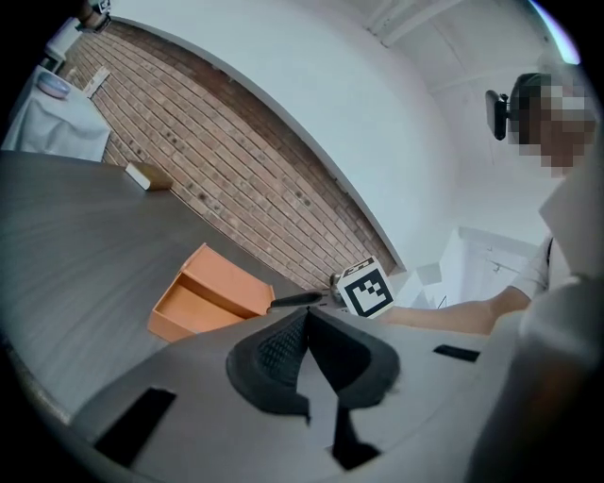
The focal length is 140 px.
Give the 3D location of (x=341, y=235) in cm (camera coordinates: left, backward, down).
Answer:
(-24.5, -93.8, -3.1)

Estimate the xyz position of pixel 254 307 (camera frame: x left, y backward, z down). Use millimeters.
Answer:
(115, -300, 155)

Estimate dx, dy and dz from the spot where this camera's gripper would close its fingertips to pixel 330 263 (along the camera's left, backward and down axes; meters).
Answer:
(-0.172, -0.855, 0.110)

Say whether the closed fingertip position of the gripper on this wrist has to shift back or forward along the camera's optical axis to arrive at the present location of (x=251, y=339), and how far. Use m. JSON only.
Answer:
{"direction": "back", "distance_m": 0.049}

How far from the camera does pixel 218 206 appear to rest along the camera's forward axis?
65.2 centimetres

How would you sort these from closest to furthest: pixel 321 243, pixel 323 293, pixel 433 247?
pixel 323 293
pixel 321 243
pixel 433 247

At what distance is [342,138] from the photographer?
2.092ft

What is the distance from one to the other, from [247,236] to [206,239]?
9.69 inches

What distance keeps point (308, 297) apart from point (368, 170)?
2.593 ft

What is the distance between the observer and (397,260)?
1088mm

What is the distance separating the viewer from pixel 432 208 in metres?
1.043

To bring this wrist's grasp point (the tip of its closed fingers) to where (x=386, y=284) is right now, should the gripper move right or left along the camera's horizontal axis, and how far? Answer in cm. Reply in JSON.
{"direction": "right", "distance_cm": 9.6}

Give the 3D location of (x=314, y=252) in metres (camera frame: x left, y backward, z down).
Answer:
(-0.065, -0.901, 0.079)

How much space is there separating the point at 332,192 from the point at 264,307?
2.422 feet

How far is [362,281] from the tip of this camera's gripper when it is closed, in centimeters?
8.6

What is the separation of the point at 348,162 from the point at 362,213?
0.391 meters

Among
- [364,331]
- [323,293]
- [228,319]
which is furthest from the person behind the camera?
[228,319]

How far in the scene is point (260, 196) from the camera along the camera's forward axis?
2.340 feet

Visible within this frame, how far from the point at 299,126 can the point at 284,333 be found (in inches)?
30.82

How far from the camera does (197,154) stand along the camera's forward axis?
550mm

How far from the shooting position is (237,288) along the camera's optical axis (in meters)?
0.310

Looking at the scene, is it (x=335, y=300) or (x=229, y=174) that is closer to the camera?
(x=335, y=300)

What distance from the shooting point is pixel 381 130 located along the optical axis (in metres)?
0.698

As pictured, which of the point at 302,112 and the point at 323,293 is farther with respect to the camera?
the point at 302,112

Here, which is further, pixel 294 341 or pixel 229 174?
pixel 229 174

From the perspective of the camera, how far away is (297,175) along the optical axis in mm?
748

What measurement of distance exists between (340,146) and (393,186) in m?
0.454
